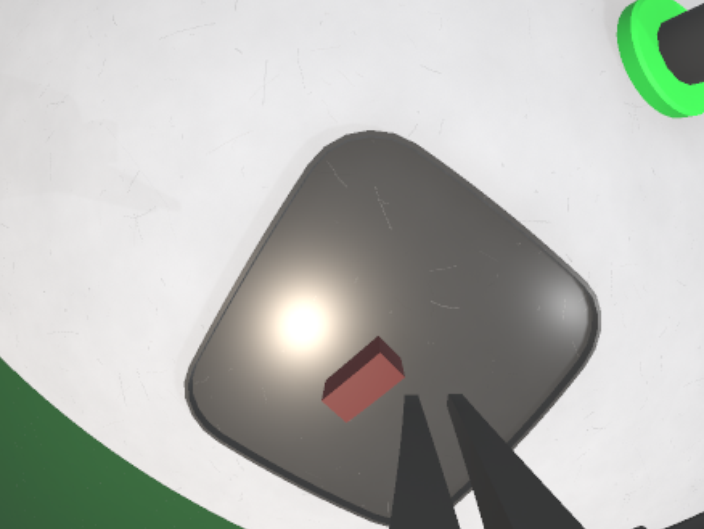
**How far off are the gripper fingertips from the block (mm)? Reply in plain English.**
The straight-line distance between the gripper tips and the block is 103 millimeters.

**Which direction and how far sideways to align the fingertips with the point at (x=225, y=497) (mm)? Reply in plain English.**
Centering the tool tip on the point at (x=225, y=497) calls for a sideways translation of 127 millimeters left.

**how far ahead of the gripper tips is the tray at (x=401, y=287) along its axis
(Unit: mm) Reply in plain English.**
The remaining forward travel before the fingers are even with the tray is 117 millimeters.

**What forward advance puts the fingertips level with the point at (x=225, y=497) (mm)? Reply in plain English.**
In the gripper's forward direction, the gap from the tips to the point at (x=225, y=497) measures 120 millimeters.

